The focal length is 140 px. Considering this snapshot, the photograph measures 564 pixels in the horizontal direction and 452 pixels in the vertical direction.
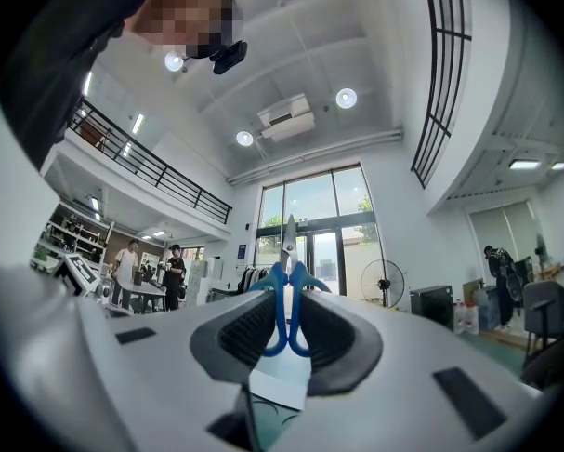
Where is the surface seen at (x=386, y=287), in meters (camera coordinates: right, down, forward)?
(1.660, 1.013, 1.830)

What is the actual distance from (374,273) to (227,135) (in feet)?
20.678

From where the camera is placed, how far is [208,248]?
17.453 ft

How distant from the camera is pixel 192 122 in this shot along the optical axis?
376.6cm

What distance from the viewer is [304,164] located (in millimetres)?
4576

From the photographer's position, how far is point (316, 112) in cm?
362.0

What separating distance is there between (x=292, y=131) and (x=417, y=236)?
4476 millimetres

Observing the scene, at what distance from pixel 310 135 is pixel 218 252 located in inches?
214.63

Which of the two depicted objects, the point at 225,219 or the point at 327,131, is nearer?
the point at 327,131

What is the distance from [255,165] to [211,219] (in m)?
2.870

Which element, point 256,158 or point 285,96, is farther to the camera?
point 256,158

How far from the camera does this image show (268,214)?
484.7cm

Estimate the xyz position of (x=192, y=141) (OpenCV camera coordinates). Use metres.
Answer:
(-3.188, -2.940, 4.033)

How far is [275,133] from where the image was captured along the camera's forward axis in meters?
3.931

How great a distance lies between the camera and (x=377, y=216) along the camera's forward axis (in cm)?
301.6

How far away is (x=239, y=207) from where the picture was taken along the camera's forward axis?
5.280 meters

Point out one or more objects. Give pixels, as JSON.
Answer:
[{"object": "scissors", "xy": [287, 291]}]
